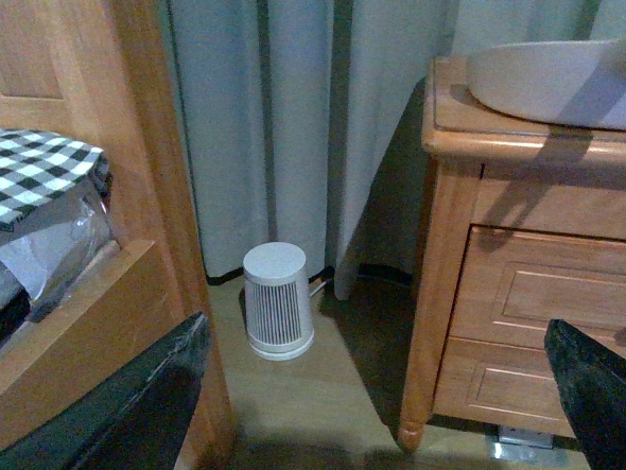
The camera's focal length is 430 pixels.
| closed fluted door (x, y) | not visible |
| black-and-white checked pillow (x, y) | (47, 177) |
